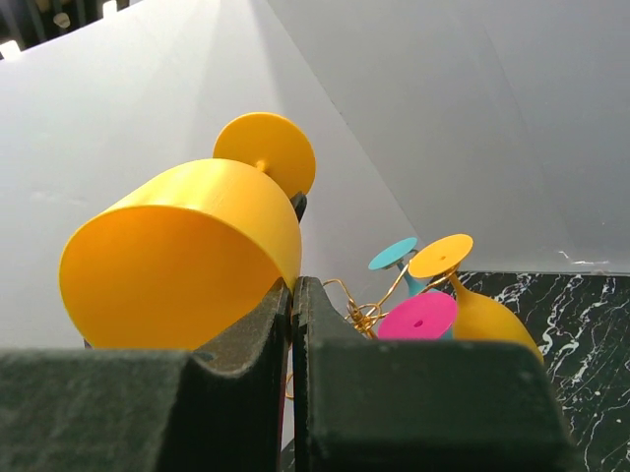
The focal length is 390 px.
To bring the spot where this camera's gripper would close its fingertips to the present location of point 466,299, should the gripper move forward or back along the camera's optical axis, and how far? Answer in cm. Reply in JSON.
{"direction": "forward", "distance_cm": 26.4}

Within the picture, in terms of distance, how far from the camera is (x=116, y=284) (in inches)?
5.24

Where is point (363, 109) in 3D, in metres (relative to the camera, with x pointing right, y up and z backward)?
(0.116, 0.315, -0.936)

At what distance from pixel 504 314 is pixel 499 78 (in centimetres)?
45.8

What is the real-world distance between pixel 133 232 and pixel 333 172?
872 mm

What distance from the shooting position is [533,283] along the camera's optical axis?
809 mm

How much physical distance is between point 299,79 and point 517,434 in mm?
1003

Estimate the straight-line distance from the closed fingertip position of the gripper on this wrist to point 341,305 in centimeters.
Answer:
83.3

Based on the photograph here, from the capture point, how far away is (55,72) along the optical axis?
2.350 feet

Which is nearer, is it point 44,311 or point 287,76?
point 44,311

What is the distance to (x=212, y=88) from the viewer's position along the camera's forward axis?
0.848 meters

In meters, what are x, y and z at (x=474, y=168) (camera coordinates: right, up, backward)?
(0.338, 0.151, -0.818)

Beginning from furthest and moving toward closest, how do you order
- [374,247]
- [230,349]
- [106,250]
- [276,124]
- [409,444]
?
[374,247], [276,124], [106,250], [230,349], [409,444]

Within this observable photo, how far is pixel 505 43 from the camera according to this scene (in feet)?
2.048

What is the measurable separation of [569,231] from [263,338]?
2.750 ft

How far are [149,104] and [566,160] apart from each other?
0.801m

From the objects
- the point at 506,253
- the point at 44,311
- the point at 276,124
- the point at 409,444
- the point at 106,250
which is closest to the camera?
the point at 409,444

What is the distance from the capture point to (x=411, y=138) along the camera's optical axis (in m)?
0.888

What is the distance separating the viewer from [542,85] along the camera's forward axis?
2.044 ft

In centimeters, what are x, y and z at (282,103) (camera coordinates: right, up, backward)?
(-8.0, 32.5, -92.2)

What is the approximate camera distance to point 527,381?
0.032 m

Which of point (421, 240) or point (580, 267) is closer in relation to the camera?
point (580, 267)

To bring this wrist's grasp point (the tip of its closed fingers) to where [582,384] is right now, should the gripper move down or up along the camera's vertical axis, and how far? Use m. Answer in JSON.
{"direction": "down", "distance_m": 0.195}

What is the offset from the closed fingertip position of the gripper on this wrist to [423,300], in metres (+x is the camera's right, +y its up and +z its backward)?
(0.109, -0.040, -0.211)

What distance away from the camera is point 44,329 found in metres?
0.697

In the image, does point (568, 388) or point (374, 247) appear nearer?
point (568, 388)

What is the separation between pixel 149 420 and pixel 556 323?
2.636 ft
